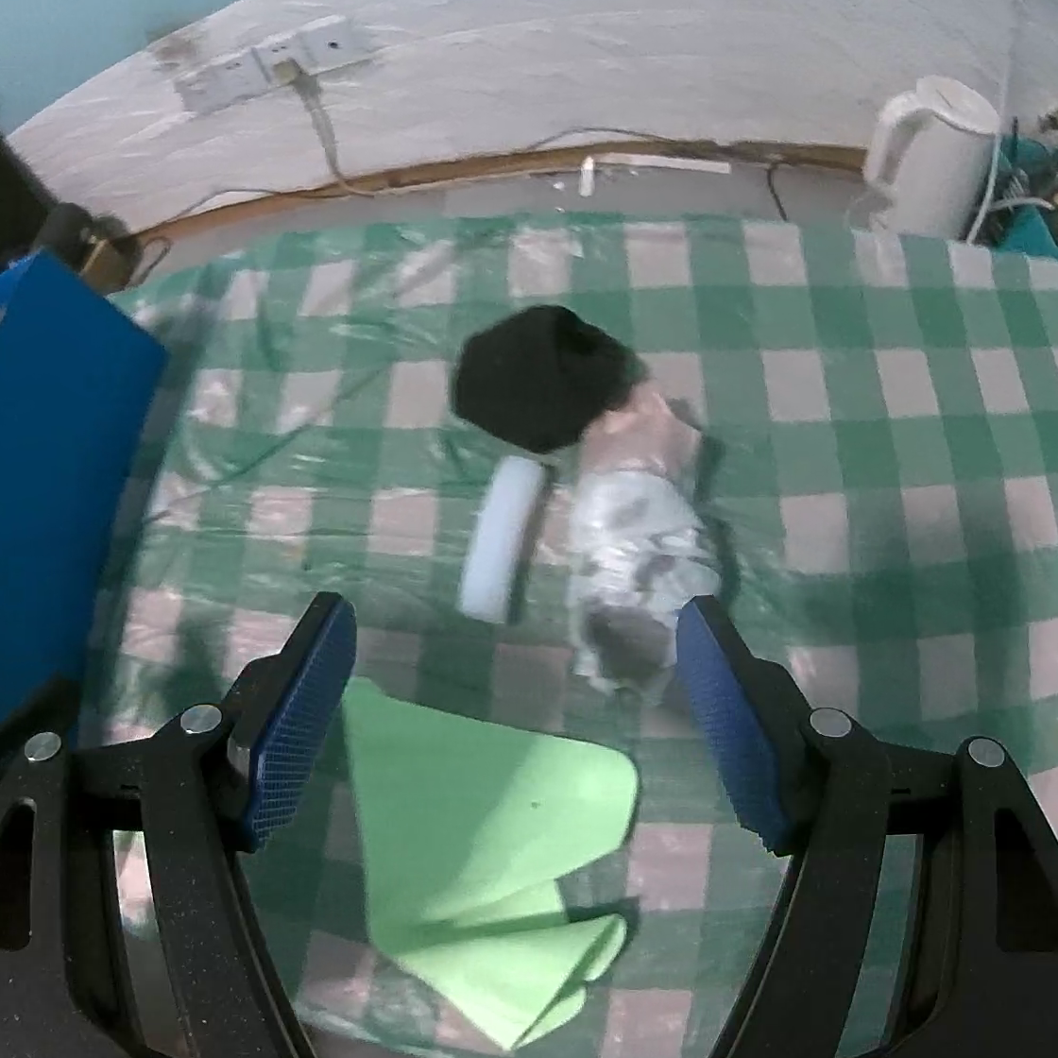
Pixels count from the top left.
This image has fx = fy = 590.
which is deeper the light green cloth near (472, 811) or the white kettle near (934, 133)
the white kettle
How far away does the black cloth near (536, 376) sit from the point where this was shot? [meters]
0.22 m
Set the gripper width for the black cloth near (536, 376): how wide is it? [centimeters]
6 cm
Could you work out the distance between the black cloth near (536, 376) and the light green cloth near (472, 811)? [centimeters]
17 cm
